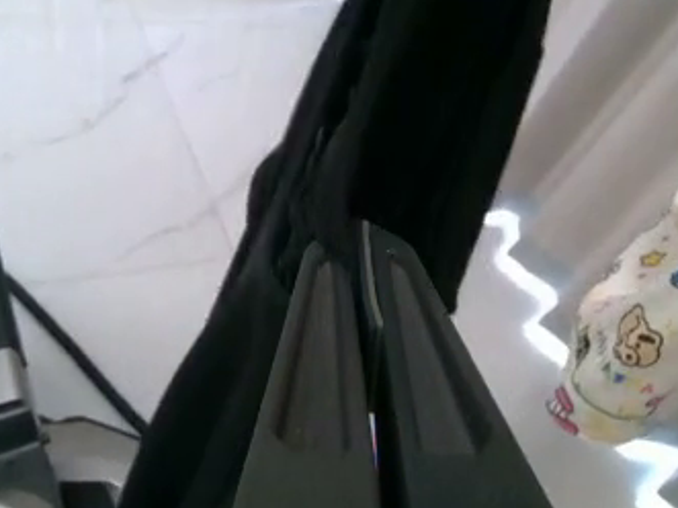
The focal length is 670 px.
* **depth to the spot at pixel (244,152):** 5 ft
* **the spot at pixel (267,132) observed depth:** 5 ft
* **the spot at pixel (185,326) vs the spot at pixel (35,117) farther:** the spot at pixel (35,117)
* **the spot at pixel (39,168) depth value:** 4 ft
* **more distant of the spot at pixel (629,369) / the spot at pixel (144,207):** the spot at pixel (144,207)
